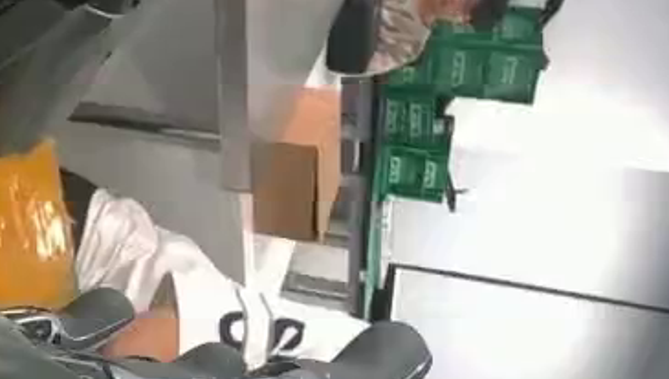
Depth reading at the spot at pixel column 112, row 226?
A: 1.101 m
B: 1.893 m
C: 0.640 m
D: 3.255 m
A
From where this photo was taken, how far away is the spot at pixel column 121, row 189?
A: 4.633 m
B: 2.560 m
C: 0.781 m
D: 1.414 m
D
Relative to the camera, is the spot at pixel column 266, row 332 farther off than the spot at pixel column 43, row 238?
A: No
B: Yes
B
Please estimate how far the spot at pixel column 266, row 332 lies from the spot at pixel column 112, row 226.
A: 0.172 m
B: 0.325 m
B
